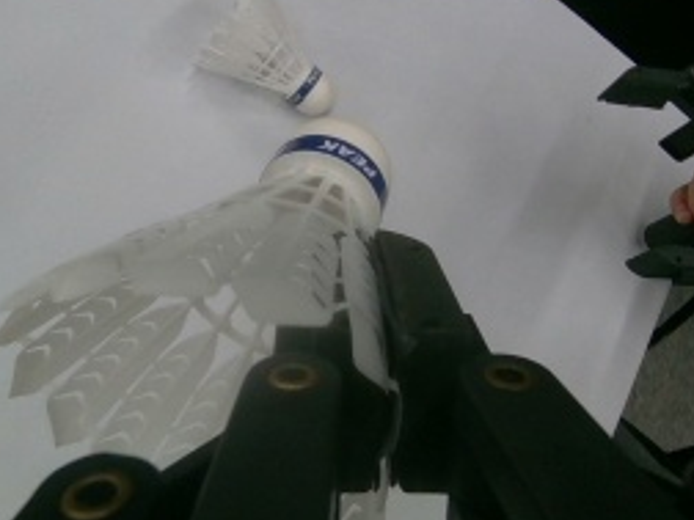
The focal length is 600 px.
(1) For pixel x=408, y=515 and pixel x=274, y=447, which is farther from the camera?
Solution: Pixel x=408, y=515
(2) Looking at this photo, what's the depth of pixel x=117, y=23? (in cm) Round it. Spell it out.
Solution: Thirty-three centimetres
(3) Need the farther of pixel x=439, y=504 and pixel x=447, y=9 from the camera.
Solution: Pixel x=447, y=9
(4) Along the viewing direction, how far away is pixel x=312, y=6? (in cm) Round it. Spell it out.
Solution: Thirty-nine centimetres
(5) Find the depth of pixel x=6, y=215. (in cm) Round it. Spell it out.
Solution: Twenty-eight centimetres
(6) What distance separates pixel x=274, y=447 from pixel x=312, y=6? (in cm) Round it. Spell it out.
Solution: Thirty-seven centimetres
